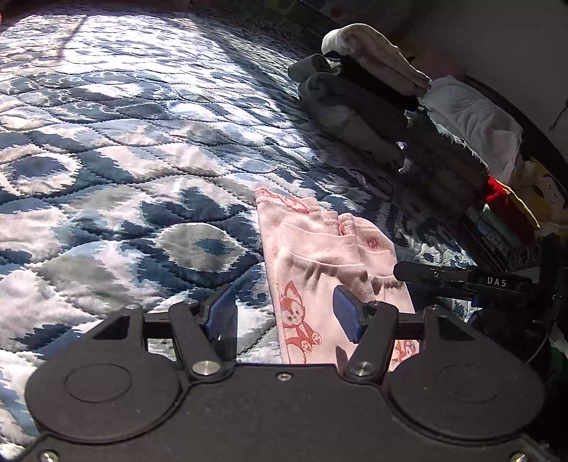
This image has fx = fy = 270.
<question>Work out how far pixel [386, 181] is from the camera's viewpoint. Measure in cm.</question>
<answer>43.8 cm.</answer>
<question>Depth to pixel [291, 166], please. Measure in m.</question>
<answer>0.287 m.</answer>
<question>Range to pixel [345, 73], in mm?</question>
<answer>395 mm.</answer>
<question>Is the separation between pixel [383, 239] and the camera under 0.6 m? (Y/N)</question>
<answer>Y.</answer>
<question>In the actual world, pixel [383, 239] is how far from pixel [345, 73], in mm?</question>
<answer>309 mm.</answer>
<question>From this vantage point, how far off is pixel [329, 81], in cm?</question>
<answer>39.1 cm.</answer>
